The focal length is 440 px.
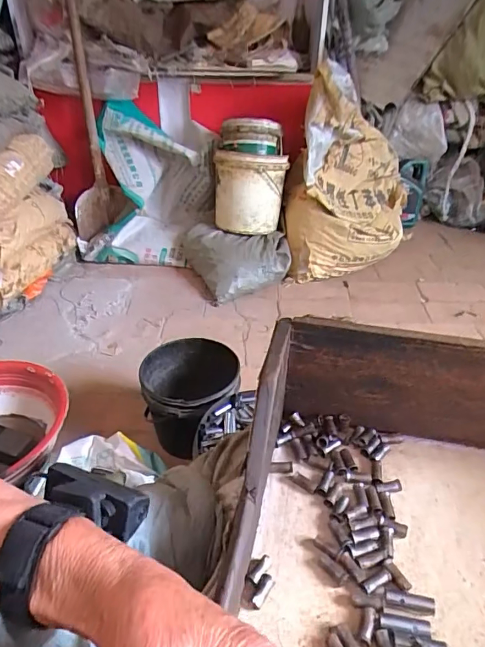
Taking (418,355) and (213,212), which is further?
(213,212)

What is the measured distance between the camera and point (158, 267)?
1612 mm

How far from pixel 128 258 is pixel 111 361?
54.8 centimetres

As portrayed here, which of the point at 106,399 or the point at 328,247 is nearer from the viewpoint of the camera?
the point at 106,399

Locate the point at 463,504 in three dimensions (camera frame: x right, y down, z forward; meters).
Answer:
(0.212, 0.174, 0.422)

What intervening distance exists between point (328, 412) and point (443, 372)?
0.128 metres

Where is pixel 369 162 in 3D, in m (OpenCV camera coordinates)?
(0.543, -0.687, 1.874)

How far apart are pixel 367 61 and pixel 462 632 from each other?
253.7 cm

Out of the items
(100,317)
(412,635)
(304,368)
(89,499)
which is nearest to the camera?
(89,499)

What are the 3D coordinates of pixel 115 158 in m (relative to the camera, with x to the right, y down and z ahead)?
(-0.434, -0.565, 1.502)

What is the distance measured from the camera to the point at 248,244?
1582 millimetres

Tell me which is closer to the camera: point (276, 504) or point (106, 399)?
point (276, 504)

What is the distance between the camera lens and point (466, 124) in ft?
6.954

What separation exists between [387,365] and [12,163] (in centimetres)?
121.5

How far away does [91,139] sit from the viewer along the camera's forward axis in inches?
58.99

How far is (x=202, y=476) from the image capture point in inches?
18.36

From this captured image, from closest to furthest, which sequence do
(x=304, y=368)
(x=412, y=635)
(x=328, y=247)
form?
(x=412, y=635)
(x=304, y=368)
(x=328, y=247)

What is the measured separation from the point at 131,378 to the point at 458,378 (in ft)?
2.860

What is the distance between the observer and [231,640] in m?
0.199

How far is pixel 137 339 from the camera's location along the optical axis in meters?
1.303

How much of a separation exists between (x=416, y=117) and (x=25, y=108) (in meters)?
1.761

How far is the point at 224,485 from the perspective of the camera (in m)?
0.459

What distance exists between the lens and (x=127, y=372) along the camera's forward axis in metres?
1.154
